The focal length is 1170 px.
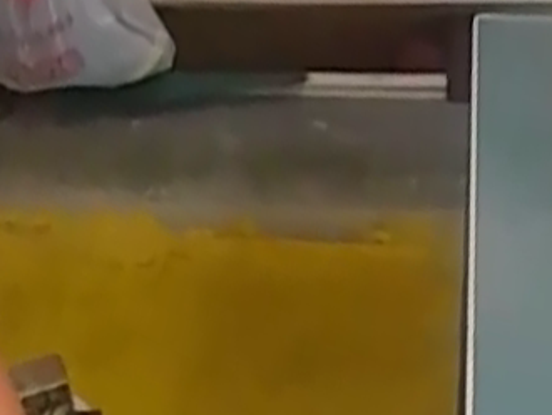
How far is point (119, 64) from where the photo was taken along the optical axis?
1544mm

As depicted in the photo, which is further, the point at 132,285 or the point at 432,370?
the point at 132,285

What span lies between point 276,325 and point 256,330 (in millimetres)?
36

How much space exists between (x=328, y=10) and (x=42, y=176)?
0.499 meters

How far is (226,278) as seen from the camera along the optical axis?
1.748 metres

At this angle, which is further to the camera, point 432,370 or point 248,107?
point 248,107

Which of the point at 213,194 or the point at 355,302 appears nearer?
the point at 355,302

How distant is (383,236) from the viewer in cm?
175.9

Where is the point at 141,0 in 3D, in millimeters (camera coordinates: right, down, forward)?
(-179, -275, 1553)

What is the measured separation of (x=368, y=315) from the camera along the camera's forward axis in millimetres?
1598

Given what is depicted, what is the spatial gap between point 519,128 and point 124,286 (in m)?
1.312

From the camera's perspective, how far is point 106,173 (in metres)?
1.809

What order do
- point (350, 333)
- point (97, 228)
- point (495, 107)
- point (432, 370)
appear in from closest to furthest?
point (495, 107) → point (432, 370) → point (350, 333) → point (97, 228)

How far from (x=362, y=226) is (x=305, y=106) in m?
0.214

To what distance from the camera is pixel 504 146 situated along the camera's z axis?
20.28 inches

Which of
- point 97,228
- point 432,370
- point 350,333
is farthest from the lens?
point 97,228

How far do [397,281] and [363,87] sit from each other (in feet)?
1.035

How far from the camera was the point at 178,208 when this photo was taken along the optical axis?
1809 millimetres

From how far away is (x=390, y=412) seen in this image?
1466mm

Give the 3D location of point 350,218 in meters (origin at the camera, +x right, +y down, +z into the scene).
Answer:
(0.112, 0.016, 1.761)

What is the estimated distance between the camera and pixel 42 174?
1.779 m

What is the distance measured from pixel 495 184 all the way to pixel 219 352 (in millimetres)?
1187

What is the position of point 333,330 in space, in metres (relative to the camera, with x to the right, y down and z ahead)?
(0.080, 0.170, 1.629)
